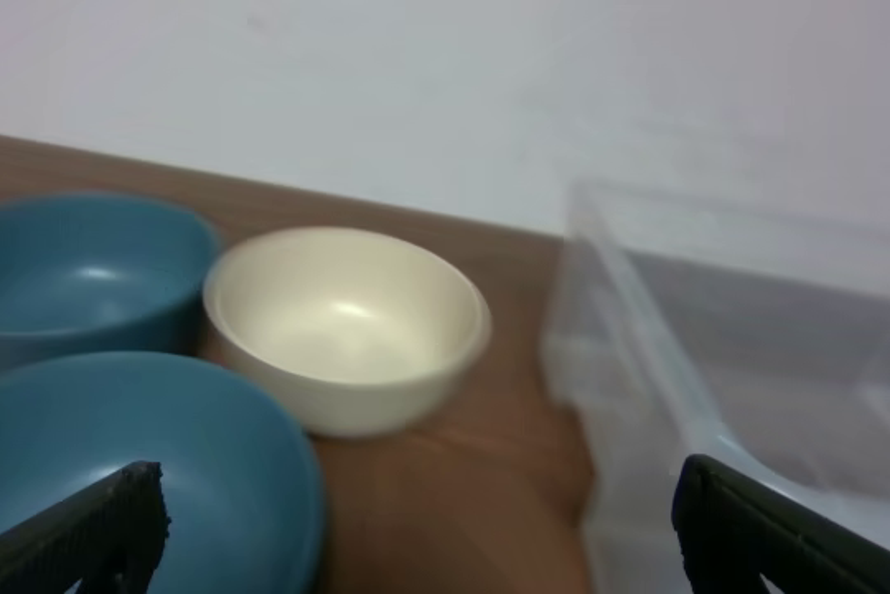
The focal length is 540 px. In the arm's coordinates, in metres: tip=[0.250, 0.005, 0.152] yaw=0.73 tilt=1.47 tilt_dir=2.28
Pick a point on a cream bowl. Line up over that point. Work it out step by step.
Cream bowl: pixel (348, 315)
Where the gripper would land: below the image
Offset right in the image ~ -0.018 m
Offset up in the image ~ 0.277 m
Image right, in the arm's axes = (cos(yaw), sin(yaw)) = (cos(0.73), sin(0.73)) = (0.745, 0.667)
Image up, in the arm's axes = (-sin(yaw), cos(yaw)) = (-0.667, 0.745)
Move = offset right * image right + offset up * image up = -0.018 * (0.745, 0.667) + 0.277 * (-0.667, 0.745) = (-0.198, 0.194) m
New position = tip + move = (0.250, 0.005) + (-0.198, 0.194) = (0.052, 0.199) m
Length of the move = sqrt((-0.198)**2 + 0.194**2) = 0.277 m
Lined up to begin with (within 0.02 m)? 0.277 >= 0.02, so no
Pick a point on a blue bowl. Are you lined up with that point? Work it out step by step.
Blue bowl: pixel (60, 274)
Where the gripper would land: below the image
Offset right in the image ~ -0.228 m
Offset up in the image ~ 0.272 m
Image right, in the arm's axes = (cos(yaw), sin(yaw)) = (cos(0.73), sin(0.73)) = (0.745, 0.667)
Image up, in the arm's axes = (-sin(yaw), cos(yaw)) = (-0.667, 0.745)
Move = offset right * image right + offset up * image up = -0.228 * (0.745, 0.667) + 0.272 * (-0.667, 0.745) = (-0.351, 0.051) m
New position = tip + move = (0.250, 0.005) + (-0.351, 0.051) = (-0.101, 0.056) m
Length of the move = sqrt((-0.351)**2 + 0.051**2) = 0.355 m
Lined up (within 0.02 m)? 0.355 >= 0.02, so no
